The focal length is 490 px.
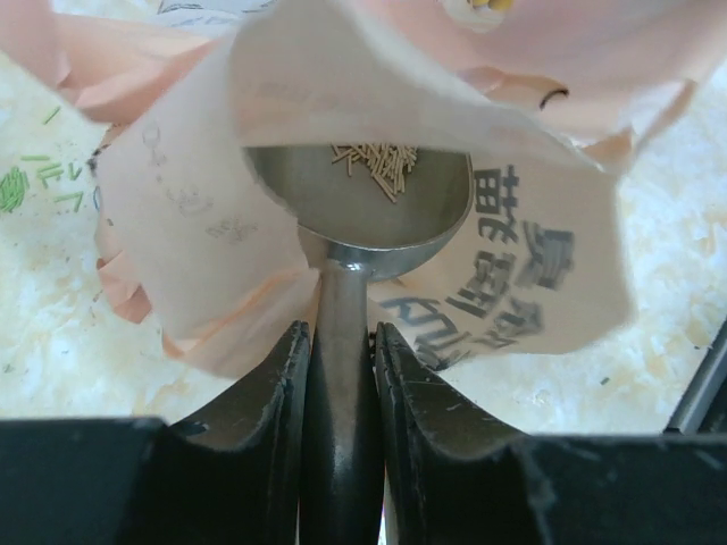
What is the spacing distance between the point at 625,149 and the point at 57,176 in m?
0.305

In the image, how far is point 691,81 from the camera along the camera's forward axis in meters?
0.096

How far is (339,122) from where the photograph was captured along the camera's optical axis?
3.98 inches

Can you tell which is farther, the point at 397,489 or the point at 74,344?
the point at 74,344

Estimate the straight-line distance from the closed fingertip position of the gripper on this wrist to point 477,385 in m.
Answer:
0.174

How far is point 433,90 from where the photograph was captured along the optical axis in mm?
94

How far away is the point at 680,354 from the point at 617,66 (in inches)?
11.22

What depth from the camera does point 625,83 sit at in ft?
0.324

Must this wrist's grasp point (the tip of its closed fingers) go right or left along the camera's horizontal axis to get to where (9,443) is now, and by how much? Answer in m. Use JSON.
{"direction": "left", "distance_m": 0.018}

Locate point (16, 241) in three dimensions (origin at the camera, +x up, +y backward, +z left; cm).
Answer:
(1.8, -27.6, 20.3)

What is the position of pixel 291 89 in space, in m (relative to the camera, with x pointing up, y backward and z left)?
(0.037, -0.099, 0.015)

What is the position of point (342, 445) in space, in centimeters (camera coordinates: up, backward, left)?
(-3.7, -10.4, 0.5)

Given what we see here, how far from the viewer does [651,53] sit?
0.321 feet

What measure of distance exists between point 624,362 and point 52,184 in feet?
1.210

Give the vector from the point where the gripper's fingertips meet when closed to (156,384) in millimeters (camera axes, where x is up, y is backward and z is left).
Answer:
(-44, -123, 111)

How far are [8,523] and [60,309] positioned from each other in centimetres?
28.7

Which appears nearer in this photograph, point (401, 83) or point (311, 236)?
point (401, 83)

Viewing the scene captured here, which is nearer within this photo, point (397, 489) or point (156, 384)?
point (397, 489)

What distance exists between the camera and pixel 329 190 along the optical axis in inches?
6.04

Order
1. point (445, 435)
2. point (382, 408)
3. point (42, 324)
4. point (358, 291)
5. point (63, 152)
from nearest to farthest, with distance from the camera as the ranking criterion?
point (445, 435) < point (382, 408) < point (358, 291) < point (42, 324) < point (63, 152)

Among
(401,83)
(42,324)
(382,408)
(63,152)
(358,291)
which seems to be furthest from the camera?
(63,152)

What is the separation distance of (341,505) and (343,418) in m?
0.018

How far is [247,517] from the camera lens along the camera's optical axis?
2.30 inches

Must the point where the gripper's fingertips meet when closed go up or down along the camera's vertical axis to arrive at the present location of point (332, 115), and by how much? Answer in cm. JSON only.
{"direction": "up", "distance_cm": 5.2}

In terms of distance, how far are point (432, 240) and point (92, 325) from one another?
0.717 feet

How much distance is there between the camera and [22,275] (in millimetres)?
273

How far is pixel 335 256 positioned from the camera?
0.146m
